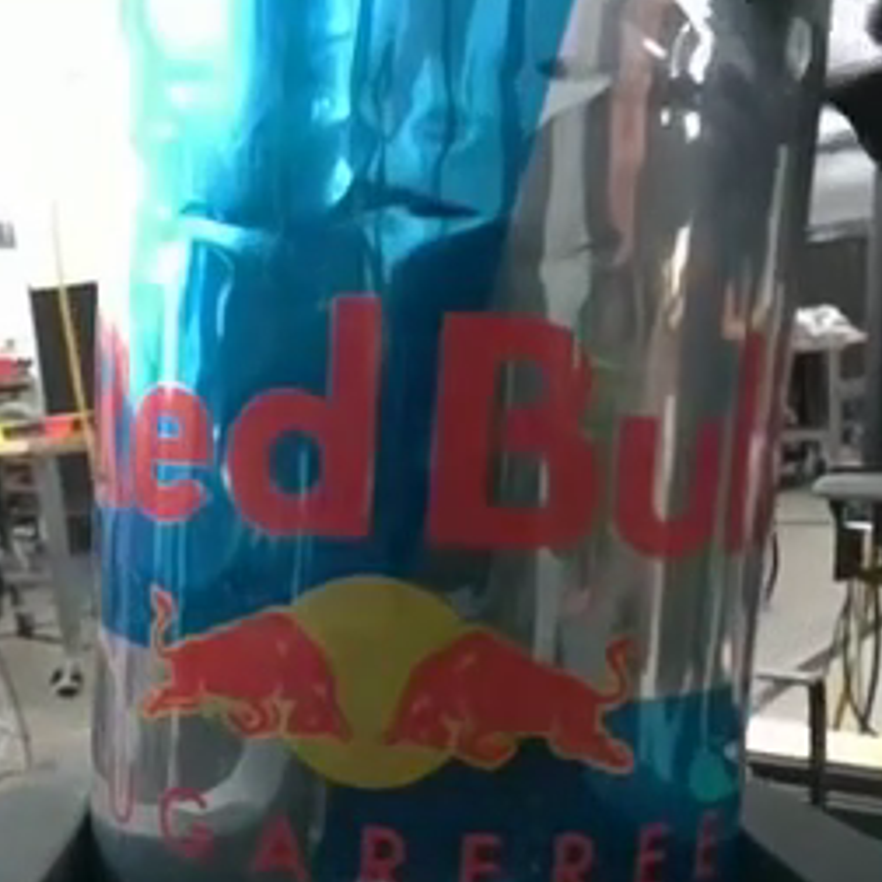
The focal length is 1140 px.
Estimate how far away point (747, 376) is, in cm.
7.1
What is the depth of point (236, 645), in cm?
7.0
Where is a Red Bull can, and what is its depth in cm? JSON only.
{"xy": [446, 313], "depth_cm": 6.6}
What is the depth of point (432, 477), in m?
0.067
